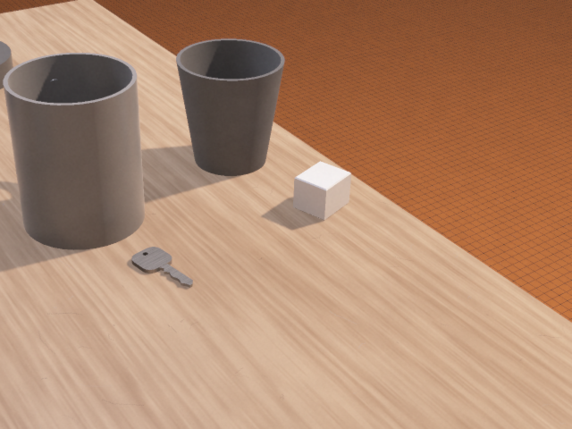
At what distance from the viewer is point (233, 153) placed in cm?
72.8

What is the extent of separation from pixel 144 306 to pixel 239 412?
11.7cm

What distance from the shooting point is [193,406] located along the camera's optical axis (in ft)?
1.694

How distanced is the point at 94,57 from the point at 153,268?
6.47 inches

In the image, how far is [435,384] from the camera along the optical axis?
53.8cm

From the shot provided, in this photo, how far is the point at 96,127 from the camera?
60.0 cm

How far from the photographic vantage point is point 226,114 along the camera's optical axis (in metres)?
0.704

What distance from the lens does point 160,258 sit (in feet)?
2.080

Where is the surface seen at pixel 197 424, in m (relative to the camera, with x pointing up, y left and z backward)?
(-0.118, 0.049, -0.504)

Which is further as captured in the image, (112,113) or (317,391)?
(112,113)

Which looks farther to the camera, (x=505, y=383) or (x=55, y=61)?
(x=55, y=61)

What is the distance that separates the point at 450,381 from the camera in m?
0.541

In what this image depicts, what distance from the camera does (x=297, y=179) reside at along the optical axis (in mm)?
688

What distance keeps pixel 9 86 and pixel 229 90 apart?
0.163 metres

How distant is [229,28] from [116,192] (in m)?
3.123

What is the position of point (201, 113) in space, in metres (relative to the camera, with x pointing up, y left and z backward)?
(0.080, 0.067, -0.710)

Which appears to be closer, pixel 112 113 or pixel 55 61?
pixel 112 113
